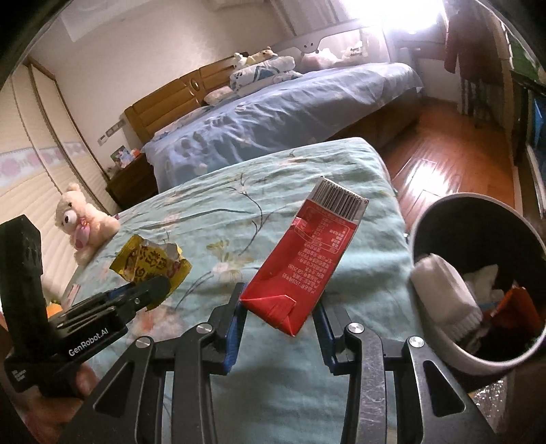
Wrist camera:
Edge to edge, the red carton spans 3 cm.
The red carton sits 10 cm from the camera.
